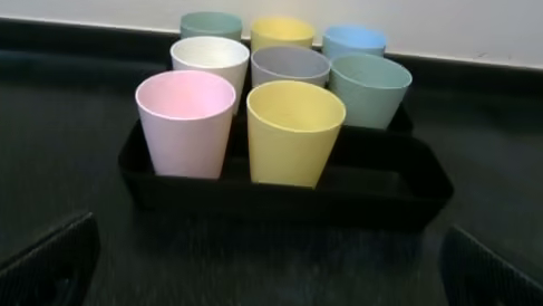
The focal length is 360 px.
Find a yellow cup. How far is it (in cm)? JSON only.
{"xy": [297, 111], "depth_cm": 31.8}
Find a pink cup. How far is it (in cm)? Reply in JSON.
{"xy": [185, 98], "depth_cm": 31.8}
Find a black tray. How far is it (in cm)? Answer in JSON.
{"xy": [378, 200], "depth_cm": 26.9}
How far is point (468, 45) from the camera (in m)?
0.479
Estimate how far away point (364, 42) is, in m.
0.442
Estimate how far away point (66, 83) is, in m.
0.461
